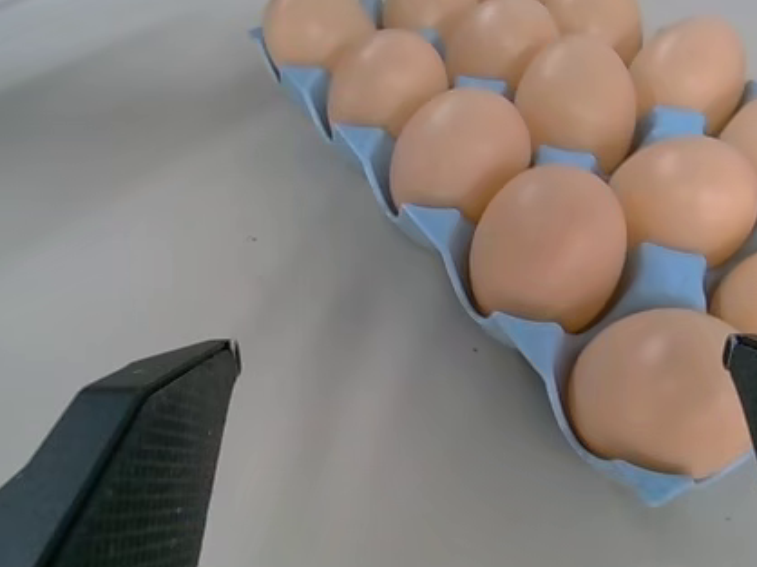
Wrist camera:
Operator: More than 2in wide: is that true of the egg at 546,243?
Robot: no
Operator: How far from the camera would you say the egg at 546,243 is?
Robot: 177mm
